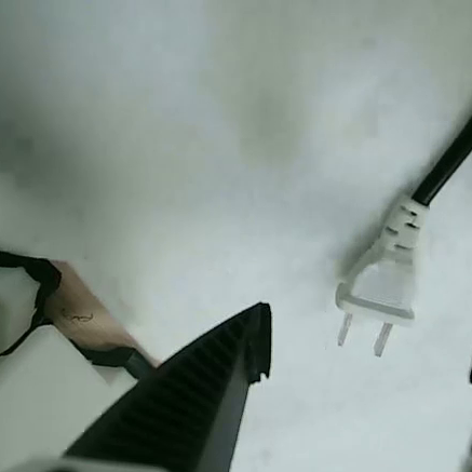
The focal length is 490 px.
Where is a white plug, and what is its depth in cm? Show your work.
Location: (376, 291)
Edge pixels: (350, 270), (414, 278)
Span in pixels = sqrt((414 - 350)**2 + (278 - 270)**2) = 64 px
True span ~ 2.0 cm
Distance from the camera = focal length * true span / span in pixels = 490 * 2.0 / 64 = 15.3 cm
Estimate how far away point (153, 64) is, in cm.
13.9
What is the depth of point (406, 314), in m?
0.160
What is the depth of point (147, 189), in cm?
16.0
